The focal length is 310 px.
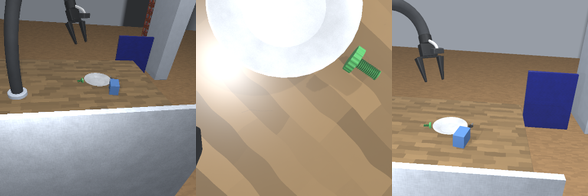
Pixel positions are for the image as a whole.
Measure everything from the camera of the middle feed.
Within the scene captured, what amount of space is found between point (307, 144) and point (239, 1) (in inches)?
6.63

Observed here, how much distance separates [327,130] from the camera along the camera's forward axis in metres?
0.332

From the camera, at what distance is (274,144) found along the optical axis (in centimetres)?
32.4

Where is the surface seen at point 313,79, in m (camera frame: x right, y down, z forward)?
(0.020, -0.020, 0.336)

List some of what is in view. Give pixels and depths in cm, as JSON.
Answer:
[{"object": "bolt", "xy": [361, 64], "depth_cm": 32.4}, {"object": "plate", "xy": [284, 14], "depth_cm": 33.7}]

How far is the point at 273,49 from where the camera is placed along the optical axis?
329 millimetres

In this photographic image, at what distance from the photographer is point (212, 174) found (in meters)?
0.314

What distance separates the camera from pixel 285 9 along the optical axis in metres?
0.337

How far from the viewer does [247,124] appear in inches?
12.74

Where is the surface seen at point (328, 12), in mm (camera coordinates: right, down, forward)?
(37, -93, 340)

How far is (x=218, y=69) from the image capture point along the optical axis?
1.072 feet

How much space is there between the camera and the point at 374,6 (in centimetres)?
35.2
